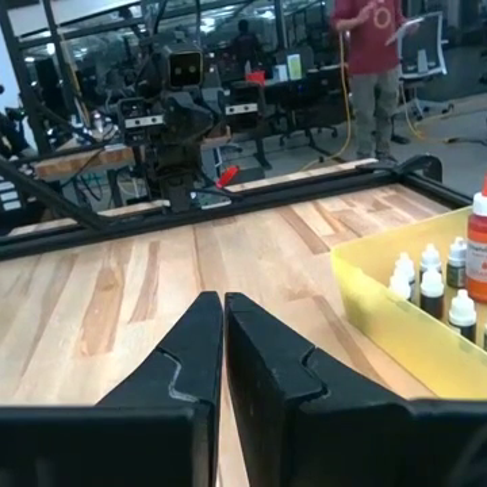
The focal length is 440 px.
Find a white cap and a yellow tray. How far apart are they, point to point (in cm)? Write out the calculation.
White cap: pixel (461, 315), depth: about 33.1 cm
Yellow tray: pixel (449, 364), depth: about 27.8 cm
Gap in the image plane: about 4.6 cm
Depth gap = 33.1 - 27.8 = 5.3 cm
Straight-line distance = sqrt(gap in the image plane^2 + depth gap^2) = sqrt(4.6^2 + 5.3^2) = 7.0 cm
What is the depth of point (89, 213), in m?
0.739
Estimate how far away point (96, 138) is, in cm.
191.1
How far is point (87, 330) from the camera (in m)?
0.483
